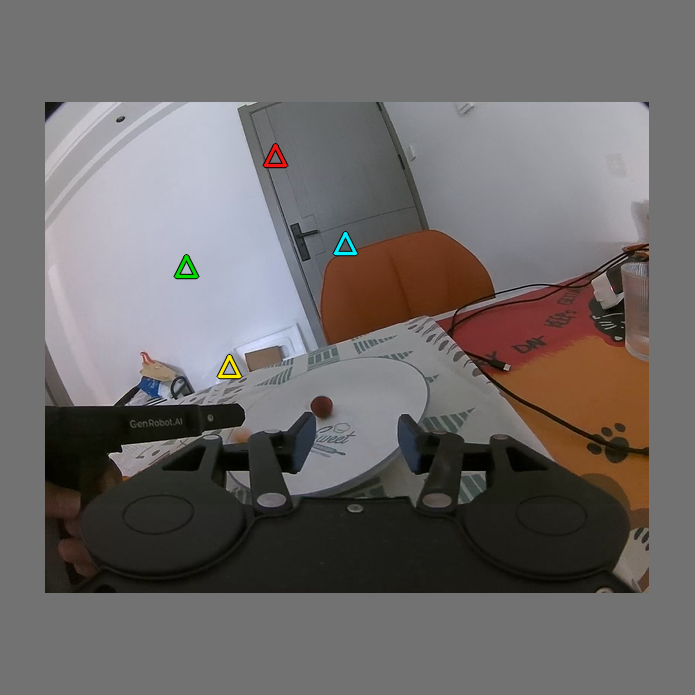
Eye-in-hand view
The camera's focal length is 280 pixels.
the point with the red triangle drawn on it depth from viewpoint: 4.5 ft
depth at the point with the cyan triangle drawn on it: 5.3 ft
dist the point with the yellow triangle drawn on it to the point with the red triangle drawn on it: 4.4 ft
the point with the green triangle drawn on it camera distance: 5.1 ft
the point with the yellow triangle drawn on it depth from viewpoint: 5.4 ft
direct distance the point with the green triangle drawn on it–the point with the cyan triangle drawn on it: 3.5 ft
